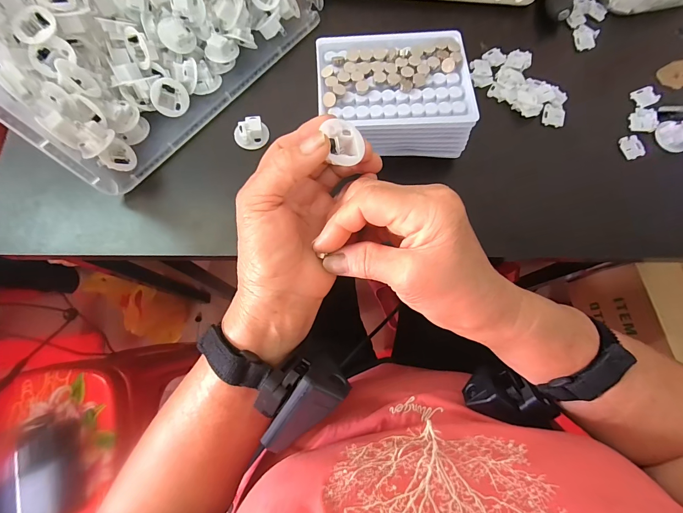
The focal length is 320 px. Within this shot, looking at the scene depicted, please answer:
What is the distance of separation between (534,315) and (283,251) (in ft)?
0.531

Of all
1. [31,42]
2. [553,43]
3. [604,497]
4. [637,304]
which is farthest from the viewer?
[637,304]

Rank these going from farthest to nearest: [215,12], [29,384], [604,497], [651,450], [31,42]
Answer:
[29,384], [215,12], [31,42], [651,450], [604,497]

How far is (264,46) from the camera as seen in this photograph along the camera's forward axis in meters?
0.346

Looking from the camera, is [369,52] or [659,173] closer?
[369,52]

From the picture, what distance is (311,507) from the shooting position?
0.179 metres

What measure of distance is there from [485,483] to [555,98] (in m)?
0.348

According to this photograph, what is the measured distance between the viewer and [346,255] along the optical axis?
0.217m

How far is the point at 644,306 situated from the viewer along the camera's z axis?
0.447 meters

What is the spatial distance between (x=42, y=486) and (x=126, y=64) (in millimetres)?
564

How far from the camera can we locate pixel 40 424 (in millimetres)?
472

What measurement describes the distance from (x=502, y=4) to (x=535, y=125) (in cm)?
16.1

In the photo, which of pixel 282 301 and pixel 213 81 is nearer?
pixel 282 301

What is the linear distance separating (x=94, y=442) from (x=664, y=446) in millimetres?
686

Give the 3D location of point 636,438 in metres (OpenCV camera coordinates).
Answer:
(0.209, 0.129, 0.228)

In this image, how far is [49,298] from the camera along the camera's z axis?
30.13 inches

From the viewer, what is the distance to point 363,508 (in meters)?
0.179

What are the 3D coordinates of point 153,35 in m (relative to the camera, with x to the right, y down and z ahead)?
(-0.176, -0.207, 0.302)

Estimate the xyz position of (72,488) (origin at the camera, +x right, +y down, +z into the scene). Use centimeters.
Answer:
(-38.6, 33.3, 46.3)

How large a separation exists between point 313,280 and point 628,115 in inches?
14.22

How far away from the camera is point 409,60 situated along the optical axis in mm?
279

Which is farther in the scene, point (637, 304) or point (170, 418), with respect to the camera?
point (637, 304)

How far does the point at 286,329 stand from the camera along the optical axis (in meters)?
0.221
